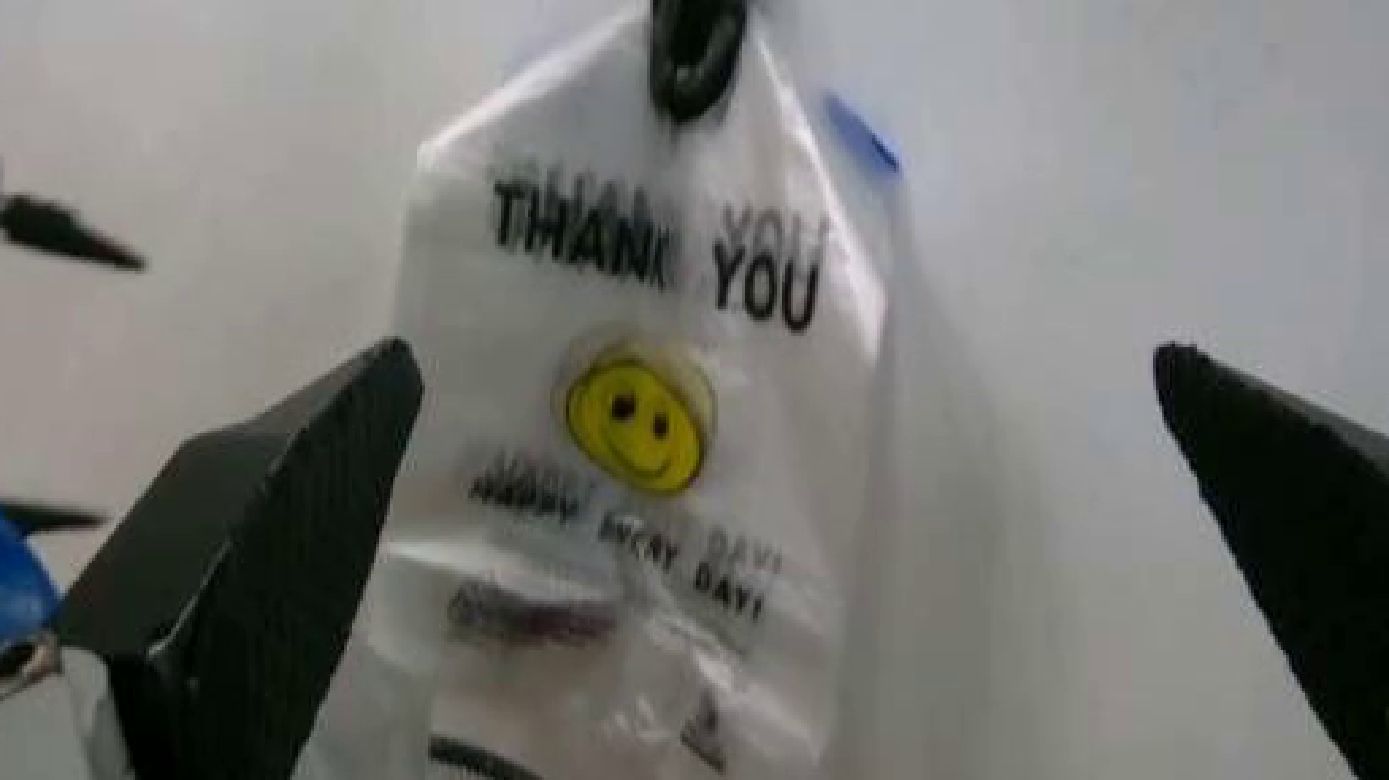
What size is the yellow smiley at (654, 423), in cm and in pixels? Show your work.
Actual size ≈ 9.8 cm
Edges: (580, 379), (706, 454)
Size in pixels = √((706 - 580)² + (454 - 379)²) = 147 px
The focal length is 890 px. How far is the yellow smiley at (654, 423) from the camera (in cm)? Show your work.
Distance = focal length · actual size / size in pixels = 890 · 9.8 / 147 = 59.3 cm
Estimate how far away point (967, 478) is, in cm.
53.9
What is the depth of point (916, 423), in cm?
54.6
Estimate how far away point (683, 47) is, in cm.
54.7
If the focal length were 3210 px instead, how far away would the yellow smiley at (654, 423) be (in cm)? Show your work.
Distance = focal length · actual size / size in pixels = 3210 · 9.8 / 147 = 214.0 cm
